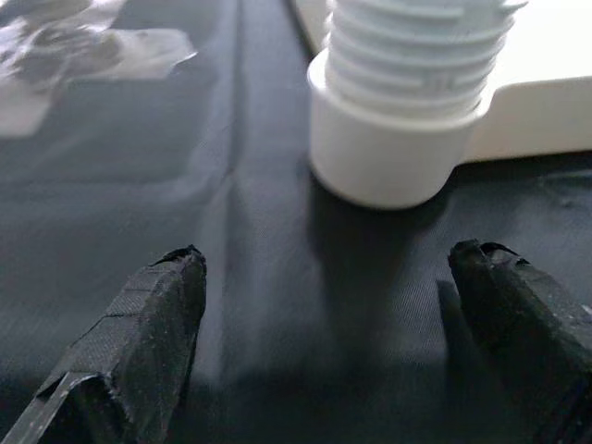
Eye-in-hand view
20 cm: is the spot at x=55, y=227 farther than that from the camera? no
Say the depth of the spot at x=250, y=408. 9.0 cm
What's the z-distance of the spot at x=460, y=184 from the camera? 13.6 cm
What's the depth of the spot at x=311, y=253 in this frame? 11.7 cm
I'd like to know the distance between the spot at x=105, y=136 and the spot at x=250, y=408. 11.5 cm
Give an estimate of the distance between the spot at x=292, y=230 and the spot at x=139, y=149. 6.9 cm
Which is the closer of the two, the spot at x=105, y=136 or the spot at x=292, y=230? the spot at x=292, y=230
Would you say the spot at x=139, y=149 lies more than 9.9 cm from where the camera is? yes
